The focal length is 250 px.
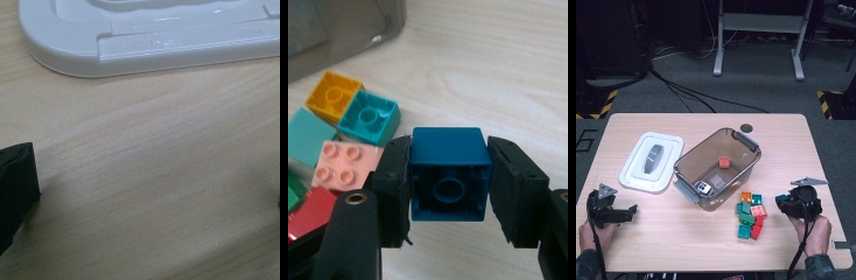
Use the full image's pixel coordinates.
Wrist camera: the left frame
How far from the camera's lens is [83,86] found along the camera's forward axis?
11.9 centimetres

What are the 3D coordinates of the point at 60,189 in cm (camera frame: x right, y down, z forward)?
(-3.1, 1.9, 9.8)

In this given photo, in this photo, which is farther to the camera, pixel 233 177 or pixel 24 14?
pixel 24 14

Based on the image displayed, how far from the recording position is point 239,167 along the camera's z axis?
10.3 cm

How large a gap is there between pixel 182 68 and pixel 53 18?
68 mm

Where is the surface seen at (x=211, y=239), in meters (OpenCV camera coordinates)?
(0.026, 0.036, 0.090)

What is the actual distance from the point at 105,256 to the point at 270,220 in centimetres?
6.1

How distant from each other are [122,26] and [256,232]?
107mm

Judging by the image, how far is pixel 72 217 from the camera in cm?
9.3

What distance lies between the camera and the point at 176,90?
119 mm

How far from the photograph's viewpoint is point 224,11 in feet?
0.43

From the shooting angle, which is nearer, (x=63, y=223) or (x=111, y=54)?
(x=63, y=223)

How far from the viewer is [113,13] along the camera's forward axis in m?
0.13

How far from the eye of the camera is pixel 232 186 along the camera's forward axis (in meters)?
0.10

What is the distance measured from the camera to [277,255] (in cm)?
8.9

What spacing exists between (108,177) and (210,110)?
55 millimetres

